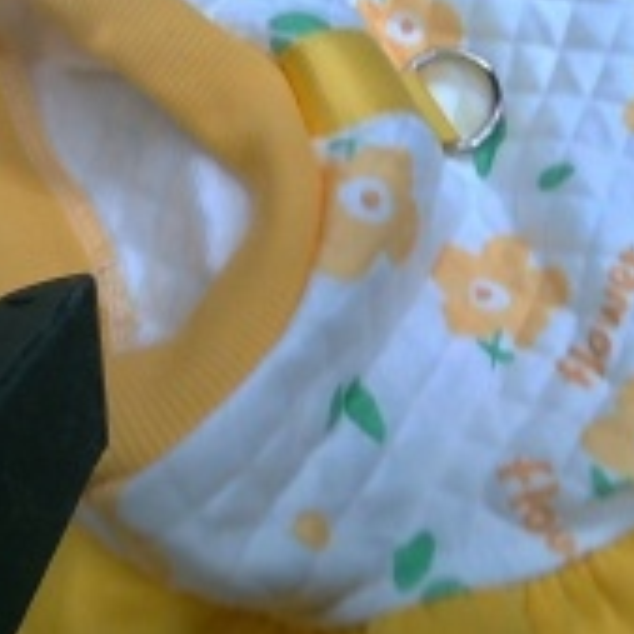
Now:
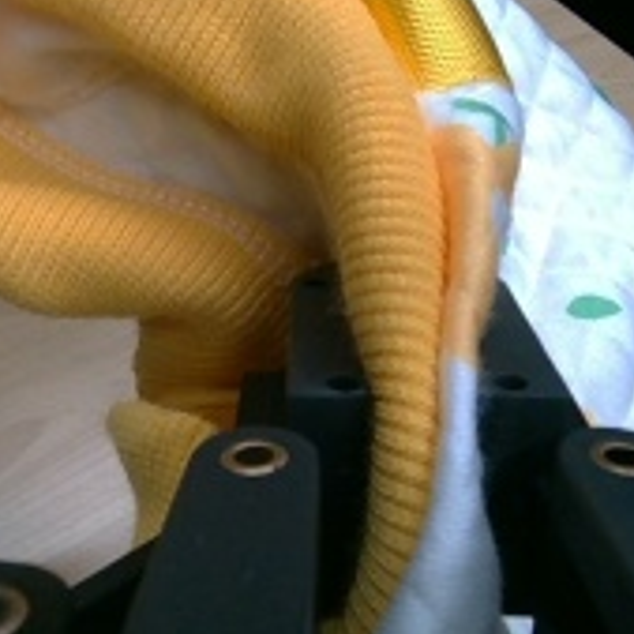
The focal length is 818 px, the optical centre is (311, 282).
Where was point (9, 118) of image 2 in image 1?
moved
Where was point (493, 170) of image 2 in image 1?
moved
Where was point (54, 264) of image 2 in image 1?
moved
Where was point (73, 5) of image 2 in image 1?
moved
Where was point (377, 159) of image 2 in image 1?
moved
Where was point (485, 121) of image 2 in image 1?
moved
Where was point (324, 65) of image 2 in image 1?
moved
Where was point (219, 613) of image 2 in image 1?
on the gripper
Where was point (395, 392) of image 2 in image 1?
moved
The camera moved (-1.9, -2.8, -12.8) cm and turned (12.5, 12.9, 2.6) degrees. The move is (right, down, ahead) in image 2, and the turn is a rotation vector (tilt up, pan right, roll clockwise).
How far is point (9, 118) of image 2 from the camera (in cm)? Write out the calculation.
Match in image 1: it moved, so can't triangulate
Depth ≈ 10.3 cm
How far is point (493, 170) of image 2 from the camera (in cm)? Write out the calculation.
Match in image 1: it moved, so can't triangulate
Depth ≈ 9.3 cm
